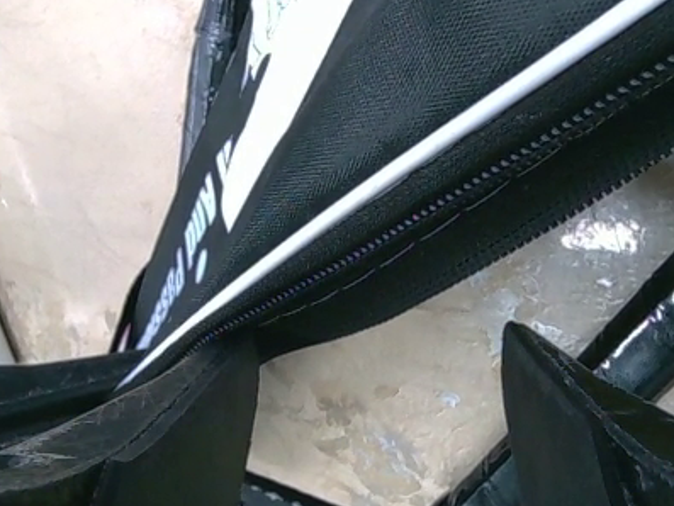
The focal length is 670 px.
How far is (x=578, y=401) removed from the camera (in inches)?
3.70

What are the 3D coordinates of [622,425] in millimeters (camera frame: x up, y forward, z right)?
(-23, 85, 37)

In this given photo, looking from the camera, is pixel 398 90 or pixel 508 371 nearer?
pixel 398 90

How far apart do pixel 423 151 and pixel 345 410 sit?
21.8 centimetres

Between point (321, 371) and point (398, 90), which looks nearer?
point (398, 90)

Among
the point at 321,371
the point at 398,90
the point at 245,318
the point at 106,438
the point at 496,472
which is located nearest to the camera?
the point at 106,438

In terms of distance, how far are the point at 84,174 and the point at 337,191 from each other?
1.057ft

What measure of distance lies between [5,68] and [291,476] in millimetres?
303

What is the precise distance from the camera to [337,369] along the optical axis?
295 millimetres

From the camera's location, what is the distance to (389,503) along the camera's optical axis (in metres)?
0.295

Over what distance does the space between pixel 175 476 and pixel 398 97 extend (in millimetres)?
65

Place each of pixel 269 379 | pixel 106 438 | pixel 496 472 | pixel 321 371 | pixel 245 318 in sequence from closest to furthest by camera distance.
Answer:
pixel 106 438 < pixel 245 318 < pixel 496 472 < pixel 321 371 < pixel 269 379

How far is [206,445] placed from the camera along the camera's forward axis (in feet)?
0.353

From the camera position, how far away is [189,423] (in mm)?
99

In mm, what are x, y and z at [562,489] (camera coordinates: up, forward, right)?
(-34, 95, 33)

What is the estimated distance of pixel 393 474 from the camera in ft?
0.946

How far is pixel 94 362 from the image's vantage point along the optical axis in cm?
17.5

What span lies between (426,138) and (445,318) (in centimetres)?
15.8

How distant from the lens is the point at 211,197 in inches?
9.16

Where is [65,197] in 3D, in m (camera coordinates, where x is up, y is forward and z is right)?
(0.034, 0.417, -0.165)

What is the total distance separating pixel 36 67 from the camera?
40.1 cm

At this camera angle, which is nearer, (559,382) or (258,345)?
(559,382)

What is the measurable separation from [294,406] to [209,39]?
0.169m
